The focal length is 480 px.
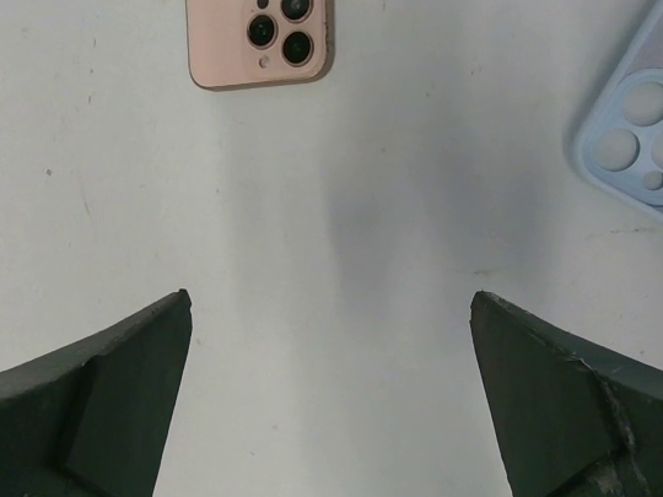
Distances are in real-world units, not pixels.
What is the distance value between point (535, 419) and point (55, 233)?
0.299 meters

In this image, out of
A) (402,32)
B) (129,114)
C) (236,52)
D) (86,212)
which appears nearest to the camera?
(402,32)

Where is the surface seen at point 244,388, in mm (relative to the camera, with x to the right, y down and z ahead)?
(-48, 77, 265)

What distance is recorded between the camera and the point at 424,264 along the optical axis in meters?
0.216

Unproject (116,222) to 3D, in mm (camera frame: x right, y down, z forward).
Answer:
(-126, -15, 281)

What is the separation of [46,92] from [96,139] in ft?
0.156

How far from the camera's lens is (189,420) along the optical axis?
284 mm

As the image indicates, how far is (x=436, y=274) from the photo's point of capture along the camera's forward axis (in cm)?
21.5

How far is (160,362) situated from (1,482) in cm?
5.7

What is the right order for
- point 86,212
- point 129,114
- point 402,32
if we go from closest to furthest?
point 402,32
point 129,114
point 86,212

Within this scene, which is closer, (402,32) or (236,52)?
(402,32)

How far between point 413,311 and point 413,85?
100 millimetres

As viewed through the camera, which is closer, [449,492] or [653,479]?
[653,479]

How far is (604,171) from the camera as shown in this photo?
0.183 meters

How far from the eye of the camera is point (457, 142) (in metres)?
0.202

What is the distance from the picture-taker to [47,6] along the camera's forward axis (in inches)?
10.83

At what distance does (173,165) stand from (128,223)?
4.8 centimetres

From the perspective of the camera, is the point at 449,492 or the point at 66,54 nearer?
the point at 449,492

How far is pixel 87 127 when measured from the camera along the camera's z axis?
0.278 metres

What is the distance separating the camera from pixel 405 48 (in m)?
0.204

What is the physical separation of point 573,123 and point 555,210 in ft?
0.113

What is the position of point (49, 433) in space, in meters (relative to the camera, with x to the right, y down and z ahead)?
(-0.045, 0.030, 0.076)

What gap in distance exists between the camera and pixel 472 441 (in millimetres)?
221
